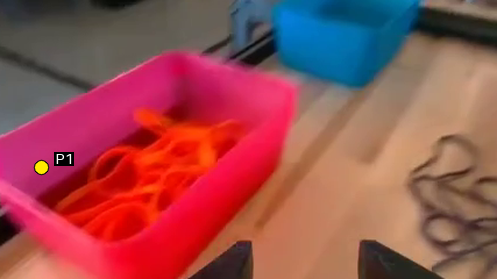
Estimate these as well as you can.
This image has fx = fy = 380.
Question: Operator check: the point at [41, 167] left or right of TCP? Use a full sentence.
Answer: To grasp the point at [41, 167], the jaws have to slide left.

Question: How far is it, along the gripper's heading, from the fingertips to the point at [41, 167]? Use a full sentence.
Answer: The forward distance from the fingertips along the gripper's pointing direction to the point at [41, 167] is 5.7 in.

